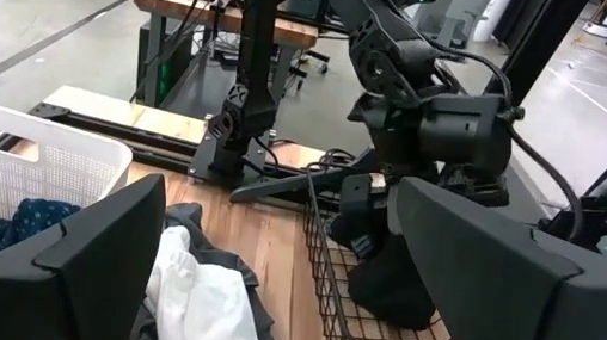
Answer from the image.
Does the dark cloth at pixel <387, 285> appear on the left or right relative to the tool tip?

right

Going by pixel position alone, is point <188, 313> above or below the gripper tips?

below

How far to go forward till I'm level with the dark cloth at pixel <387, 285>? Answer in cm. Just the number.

29.5

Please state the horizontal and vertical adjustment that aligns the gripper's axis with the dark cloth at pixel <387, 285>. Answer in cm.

right by 16.6 and down by 29.1

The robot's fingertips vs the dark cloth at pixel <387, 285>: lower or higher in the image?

higher

